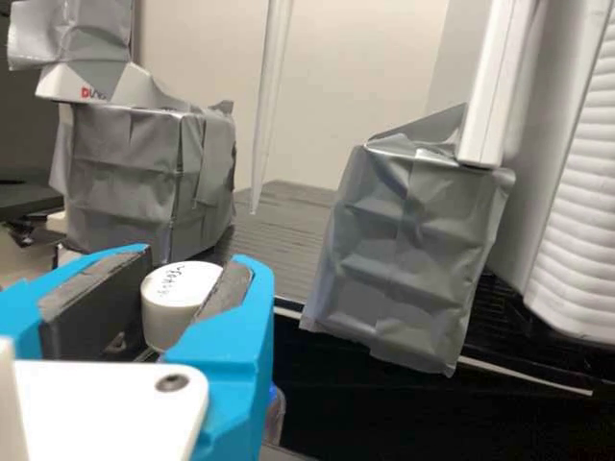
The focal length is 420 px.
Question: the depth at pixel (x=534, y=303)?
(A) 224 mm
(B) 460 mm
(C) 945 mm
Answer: A

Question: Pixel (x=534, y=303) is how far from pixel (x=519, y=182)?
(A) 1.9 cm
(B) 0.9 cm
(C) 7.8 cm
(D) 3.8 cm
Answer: C

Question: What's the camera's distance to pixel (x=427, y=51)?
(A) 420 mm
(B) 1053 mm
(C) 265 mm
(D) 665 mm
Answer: D

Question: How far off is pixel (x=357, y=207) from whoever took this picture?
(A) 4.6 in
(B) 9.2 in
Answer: B

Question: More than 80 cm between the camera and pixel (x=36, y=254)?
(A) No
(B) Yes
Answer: A

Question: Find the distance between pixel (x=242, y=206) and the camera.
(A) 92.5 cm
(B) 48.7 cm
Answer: B

